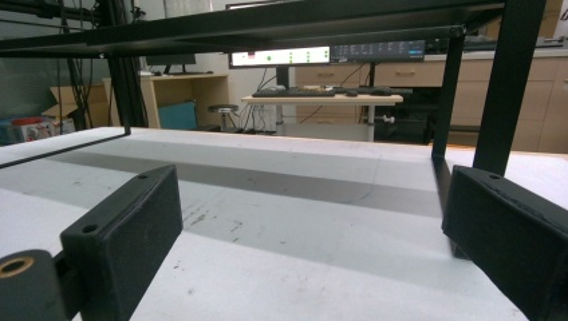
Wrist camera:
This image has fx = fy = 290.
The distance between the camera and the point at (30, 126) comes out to 266 cm.
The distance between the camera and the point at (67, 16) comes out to 112 cm.
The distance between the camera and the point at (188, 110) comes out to 328 cm.
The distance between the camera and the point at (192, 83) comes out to 353 cm.
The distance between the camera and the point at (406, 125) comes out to 202 cm.
